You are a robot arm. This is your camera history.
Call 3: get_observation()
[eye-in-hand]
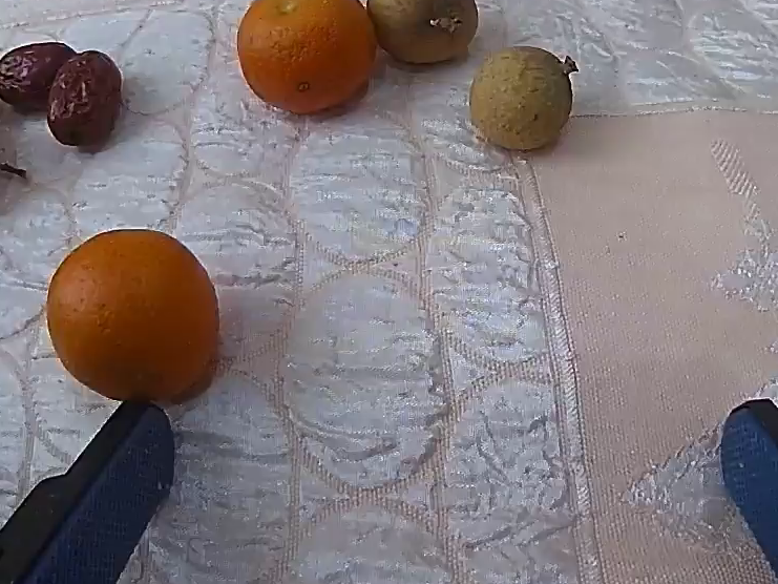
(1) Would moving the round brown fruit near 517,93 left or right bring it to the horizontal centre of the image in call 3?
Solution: left
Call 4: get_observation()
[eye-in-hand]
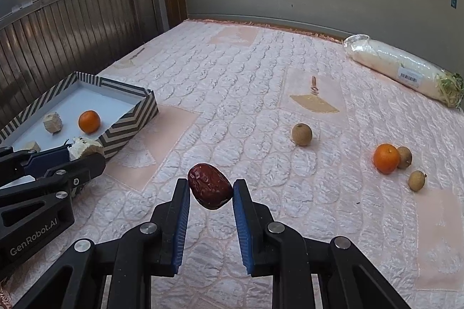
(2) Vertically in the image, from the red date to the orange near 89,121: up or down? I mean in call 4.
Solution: up
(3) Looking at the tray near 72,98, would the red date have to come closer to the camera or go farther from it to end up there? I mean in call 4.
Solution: farther
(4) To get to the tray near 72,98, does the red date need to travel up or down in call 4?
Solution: up
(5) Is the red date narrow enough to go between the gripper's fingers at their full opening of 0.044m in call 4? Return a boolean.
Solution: true
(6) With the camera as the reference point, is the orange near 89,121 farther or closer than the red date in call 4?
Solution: farther
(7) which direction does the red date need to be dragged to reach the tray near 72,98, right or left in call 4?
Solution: left
